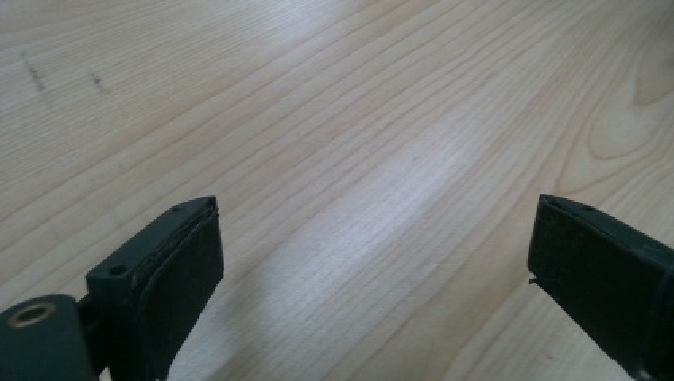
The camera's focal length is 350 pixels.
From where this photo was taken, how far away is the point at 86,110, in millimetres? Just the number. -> 153
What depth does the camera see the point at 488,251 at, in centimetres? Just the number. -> 12.9
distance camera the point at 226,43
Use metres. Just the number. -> 0.175
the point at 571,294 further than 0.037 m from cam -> yes
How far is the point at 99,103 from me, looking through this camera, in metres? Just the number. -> 0.155
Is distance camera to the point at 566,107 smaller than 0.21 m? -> yes
